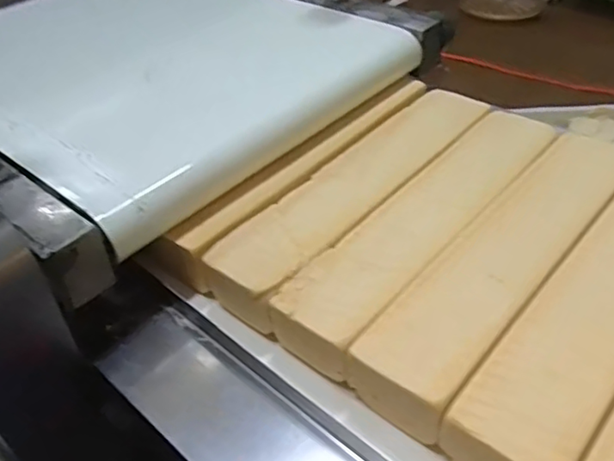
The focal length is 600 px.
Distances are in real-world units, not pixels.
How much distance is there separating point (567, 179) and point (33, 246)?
0.457 m

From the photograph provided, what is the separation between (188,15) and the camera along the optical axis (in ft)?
3.407

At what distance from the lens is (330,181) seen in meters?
0.577

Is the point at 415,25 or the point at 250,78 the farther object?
the point at 250,78

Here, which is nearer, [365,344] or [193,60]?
[365,344]

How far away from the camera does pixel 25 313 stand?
0.469 metres

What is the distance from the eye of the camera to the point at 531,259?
0.479 m

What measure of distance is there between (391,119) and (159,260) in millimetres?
296

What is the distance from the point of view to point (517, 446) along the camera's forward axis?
0.360m

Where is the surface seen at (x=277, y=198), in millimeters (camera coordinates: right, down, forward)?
(-28, -30, 562)

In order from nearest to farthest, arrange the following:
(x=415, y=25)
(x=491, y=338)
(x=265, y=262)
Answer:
1. (x=491, y=338)
2. (x=265, y=262)
3. (x=415, y=25)

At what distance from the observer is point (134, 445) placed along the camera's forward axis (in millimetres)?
664

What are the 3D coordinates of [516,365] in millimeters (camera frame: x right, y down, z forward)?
(140, 91, 403)

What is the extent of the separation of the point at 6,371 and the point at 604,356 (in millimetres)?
464

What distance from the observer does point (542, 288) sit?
454 mm

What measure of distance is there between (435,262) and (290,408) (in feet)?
0.527

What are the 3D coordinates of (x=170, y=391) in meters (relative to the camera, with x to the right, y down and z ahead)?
(-0.103, 0.122, 0.456)

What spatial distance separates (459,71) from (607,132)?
1038 millimetres

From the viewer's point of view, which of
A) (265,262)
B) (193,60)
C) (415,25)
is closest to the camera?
(265,262)

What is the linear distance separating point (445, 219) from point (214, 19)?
2.343ft

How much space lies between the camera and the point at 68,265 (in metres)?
0.455

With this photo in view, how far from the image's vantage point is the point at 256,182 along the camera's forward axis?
0.577 meters

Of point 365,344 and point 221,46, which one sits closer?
point 365,344
